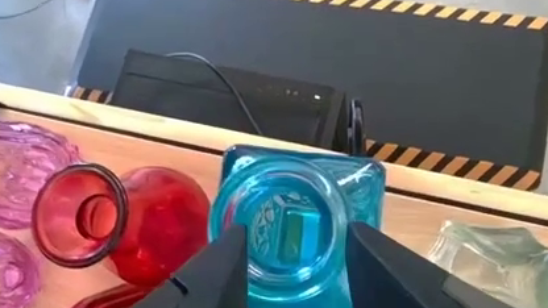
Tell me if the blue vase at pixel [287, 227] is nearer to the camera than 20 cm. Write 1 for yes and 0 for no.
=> 1
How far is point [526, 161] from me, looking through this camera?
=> 119 cm
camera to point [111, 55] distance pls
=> 145 cm
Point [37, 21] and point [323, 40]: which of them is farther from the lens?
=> Point [37, 21]
